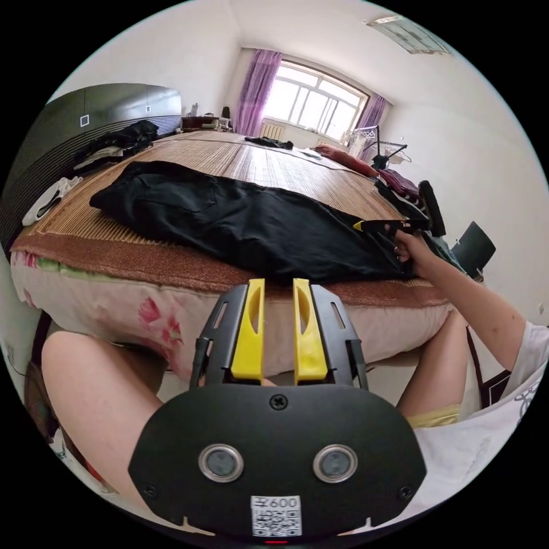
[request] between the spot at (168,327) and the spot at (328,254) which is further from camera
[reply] The spot at (328,254)
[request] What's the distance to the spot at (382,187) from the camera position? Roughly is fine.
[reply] ~113 centimeters
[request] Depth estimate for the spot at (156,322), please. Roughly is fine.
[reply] ~25 centimeters
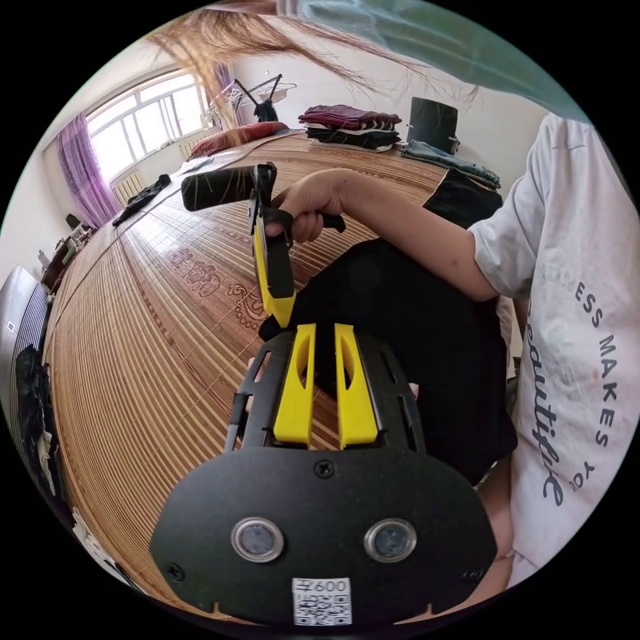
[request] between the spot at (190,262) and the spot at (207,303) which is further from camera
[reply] The spot at (190,262)
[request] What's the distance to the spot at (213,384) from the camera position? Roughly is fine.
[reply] ~28 centimeters
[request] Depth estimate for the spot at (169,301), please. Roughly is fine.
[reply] ~37 centimeters
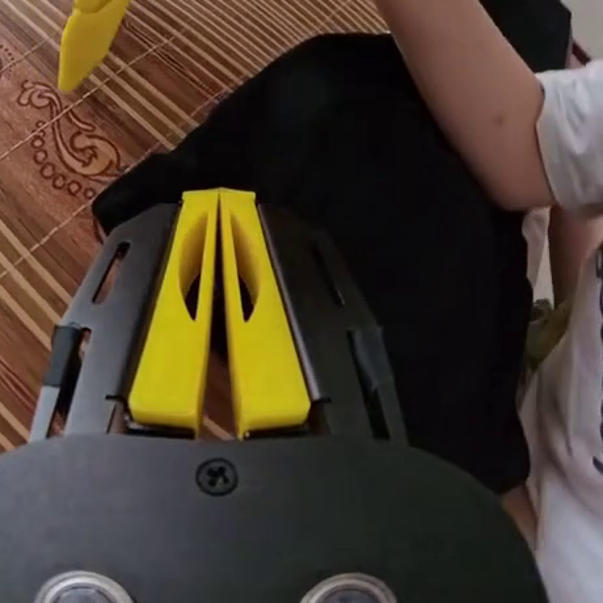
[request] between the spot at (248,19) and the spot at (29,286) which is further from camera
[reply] The spot at (248,19)
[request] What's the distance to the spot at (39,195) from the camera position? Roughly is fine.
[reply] ~24 centimeters
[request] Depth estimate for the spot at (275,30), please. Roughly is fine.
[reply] ~36 centimeters
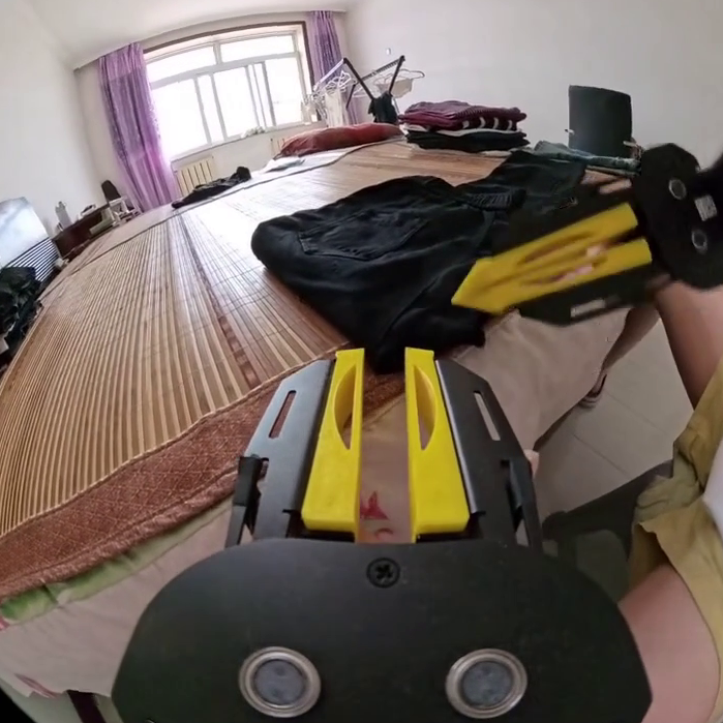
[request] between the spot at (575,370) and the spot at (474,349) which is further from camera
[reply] The spot at (575,370)
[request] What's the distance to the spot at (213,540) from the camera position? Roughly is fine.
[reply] ~21 centimeters
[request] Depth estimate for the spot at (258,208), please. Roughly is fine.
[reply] ~99 centimeters
